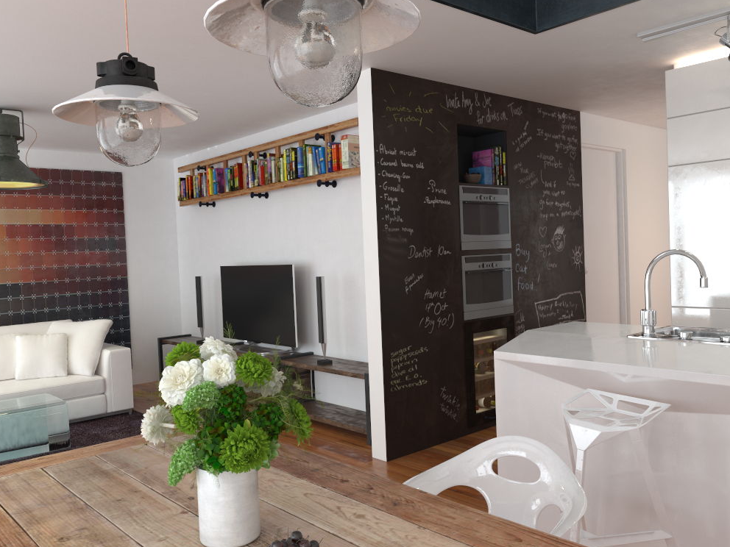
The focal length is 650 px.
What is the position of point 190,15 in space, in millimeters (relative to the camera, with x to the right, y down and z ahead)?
(-829, -1227, 3096)

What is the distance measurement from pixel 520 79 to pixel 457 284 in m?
1.49

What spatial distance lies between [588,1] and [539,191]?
215cm

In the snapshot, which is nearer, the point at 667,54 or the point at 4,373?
the point at 667,54

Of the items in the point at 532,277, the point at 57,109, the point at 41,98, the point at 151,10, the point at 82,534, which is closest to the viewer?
the point at 82,534

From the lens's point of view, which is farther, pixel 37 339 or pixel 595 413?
pixel 37 339

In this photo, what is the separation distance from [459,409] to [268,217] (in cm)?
257

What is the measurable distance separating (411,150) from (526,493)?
8.91 feet

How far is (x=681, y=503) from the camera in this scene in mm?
2484

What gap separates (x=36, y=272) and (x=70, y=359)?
1.43m

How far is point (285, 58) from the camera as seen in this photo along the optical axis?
107cm

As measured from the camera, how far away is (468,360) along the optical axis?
469cm

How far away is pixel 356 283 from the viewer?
5.15 metres

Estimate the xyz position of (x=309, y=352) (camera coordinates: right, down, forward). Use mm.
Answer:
(-477, 680, 5607)

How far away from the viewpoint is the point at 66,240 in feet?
21.9

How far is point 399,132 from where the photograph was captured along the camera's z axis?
4263 millimetres

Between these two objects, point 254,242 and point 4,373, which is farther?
point 254,242

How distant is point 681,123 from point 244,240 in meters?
3.95

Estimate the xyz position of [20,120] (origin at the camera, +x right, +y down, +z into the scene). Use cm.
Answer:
(-273, -122, 517)

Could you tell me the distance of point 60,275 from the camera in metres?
6.65

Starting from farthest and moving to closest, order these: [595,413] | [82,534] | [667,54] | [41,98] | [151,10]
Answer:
[41,98] > [667,54] > [151,10] > [595,413] > [82,534]

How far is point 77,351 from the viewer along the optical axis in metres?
5.56

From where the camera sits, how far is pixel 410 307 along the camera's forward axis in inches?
170
